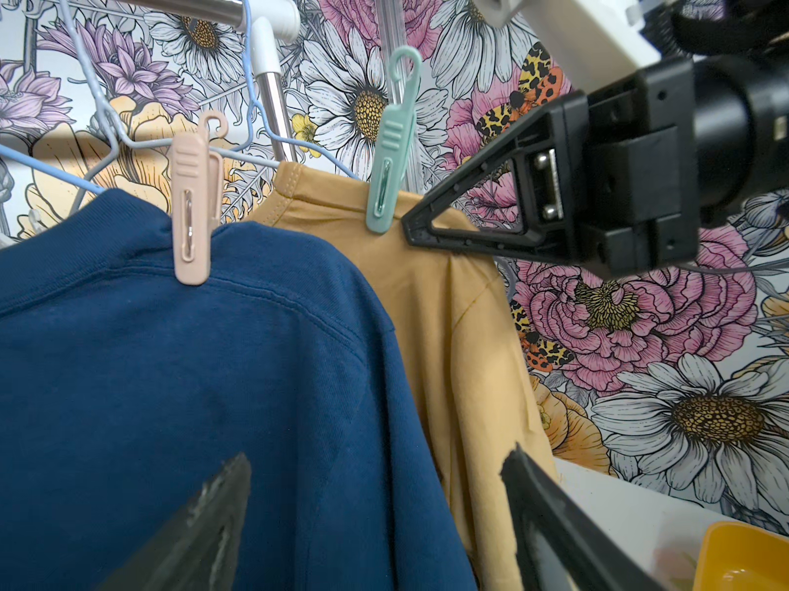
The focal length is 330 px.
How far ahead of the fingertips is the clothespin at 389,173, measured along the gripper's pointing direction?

Close to 9.2 cm.

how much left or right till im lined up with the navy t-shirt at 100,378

Probably 12.7 cm to the left.

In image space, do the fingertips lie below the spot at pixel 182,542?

No.

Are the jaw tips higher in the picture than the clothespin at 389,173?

No.

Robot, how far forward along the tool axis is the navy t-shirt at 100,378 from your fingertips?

5.4 cm.

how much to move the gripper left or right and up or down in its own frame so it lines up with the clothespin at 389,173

You'd move 0.4 cm to the right and 6.3 cm up.

